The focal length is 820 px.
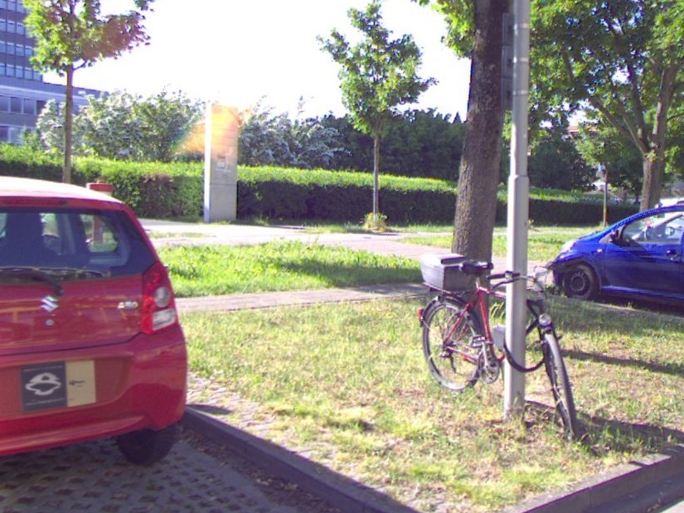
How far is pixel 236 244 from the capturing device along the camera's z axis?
14.4m

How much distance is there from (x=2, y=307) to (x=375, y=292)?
6.75 metres

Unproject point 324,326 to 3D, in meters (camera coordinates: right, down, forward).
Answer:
(-0.18, 0.67, 8.33)

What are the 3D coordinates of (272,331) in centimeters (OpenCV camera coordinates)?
(-64, 66, 756)

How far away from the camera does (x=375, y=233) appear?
19703 mm

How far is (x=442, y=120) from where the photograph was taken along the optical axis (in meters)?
66.5

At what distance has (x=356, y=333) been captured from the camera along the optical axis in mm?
8037

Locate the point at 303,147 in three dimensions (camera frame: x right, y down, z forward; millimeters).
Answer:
(-2619, -7129, 55063)

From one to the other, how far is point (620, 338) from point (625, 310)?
5.79 ft

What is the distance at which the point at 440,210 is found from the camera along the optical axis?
33573 mm

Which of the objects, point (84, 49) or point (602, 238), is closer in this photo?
point (602, 238)

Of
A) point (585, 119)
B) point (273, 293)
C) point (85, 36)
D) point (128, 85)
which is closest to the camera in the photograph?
point (273, 293)

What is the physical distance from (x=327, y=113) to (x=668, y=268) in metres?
53.1

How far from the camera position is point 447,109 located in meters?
67.1

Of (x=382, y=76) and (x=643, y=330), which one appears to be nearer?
(x=643, y=330)

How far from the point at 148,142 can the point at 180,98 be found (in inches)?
114

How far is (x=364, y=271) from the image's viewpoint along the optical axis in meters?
11.9

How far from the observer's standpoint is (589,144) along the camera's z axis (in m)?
38.4

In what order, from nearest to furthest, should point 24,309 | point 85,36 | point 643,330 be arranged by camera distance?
point 24,309, point 643,330, point 85,36

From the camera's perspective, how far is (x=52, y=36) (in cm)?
1351

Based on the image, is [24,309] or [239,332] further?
[239,332]

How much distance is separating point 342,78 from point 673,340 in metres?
16.0

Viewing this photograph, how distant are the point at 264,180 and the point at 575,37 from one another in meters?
9.58
